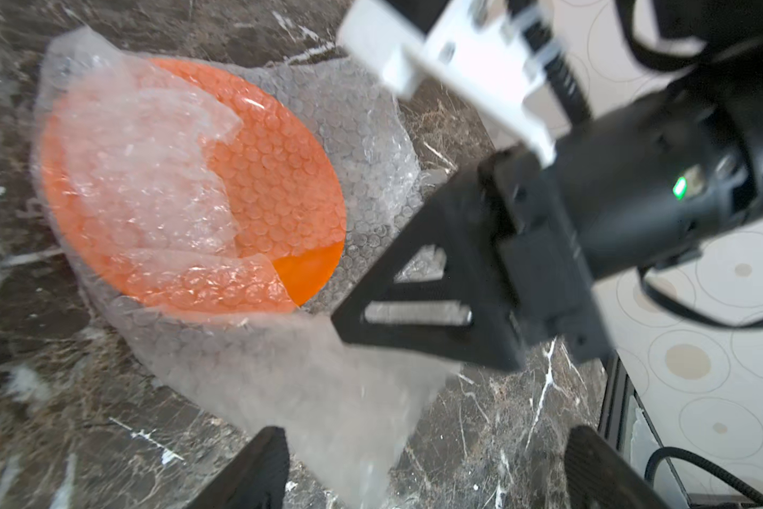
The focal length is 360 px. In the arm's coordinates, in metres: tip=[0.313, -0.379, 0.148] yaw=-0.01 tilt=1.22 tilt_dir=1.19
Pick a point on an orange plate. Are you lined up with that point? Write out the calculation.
Orange plate: at (276, 173)
Where the gripper would land, going straight down: (233, 471)
Gap right in the image ≈ -0.024 m, ignoring height (the point only appears right of the landing spot because of the viewpoint)
Gap up in the image ≈ 0.159 m
Image right, in the arm's axes = (cos(yaw), sin(yaw)) = (cos(-0.01), sin(-0.01)) = (1.000, -0.010)
Image up, in the arm's axes = (-sin(yaw), cos(yaw)) = (0.010, 1.000)
Move = gap right · image right + gap up · image up = -0.024 · (1.000, -0.010) + 0.159 · (0.010, 1.000) = (-0.022, 0.159) m
New position = tip + move = (0.313, -0.379) + (-0.022, 0.159) = (0.291, -0.220) m
Length of the move = √((-0.022)² + 0.159²) = 0.161 m
Lined up (within 0.02 m)? 0.161 ≥ 0.02, so no
